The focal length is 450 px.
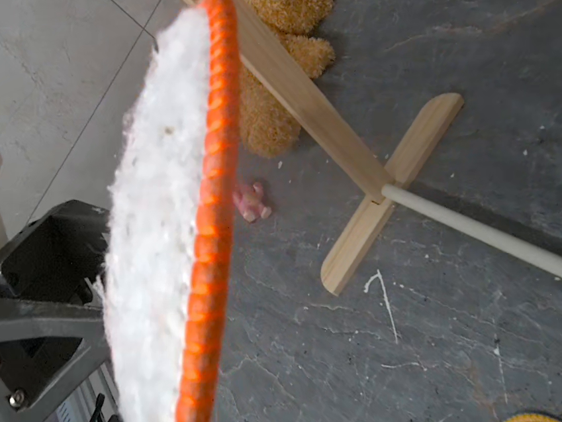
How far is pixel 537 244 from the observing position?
41.9cm

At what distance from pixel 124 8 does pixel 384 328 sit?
0.517 m

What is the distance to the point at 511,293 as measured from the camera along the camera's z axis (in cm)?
41.5

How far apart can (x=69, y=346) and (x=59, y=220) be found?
0.085m

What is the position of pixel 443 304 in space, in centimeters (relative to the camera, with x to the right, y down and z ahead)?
(13.5, 7.6, 43.7)

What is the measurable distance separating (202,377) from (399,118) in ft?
1.665

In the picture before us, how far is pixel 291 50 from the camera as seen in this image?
0.634 metres

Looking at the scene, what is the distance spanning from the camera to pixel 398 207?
49.7 centimetres

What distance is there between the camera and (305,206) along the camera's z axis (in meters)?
0.564

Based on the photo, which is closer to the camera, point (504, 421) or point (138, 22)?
point (504, 421)

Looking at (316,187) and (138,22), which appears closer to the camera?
(316,187)

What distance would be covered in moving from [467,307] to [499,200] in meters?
0.094

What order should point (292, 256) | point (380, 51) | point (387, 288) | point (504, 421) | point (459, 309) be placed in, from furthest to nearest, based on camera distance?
point (380, 51) → point (292, 256) → point (387, 288) → point (459, 309) → point (504, 421)

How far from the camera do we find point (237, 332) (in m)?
0.549

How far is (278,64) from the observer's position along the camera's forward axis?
0.353 metres

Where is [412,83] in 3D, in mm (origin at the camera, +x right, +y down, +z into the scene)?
(138, -134, 547)

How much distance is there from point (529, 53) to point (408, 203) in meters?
0.172

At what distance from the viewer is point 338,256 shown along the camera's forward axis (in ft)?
1.639

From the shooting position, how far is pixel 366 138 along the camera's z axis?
1.820 ft

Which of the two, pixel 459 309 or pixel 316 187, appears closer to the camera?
pixel 459 309

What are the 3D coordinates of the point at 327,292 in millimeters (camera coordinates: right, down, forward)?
(43, 81, 504)

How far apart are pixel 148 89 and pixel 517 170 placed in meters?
0.420

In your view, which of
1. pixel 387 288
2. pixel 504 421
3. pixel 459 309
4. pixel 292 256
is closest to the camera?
pixel 504 421
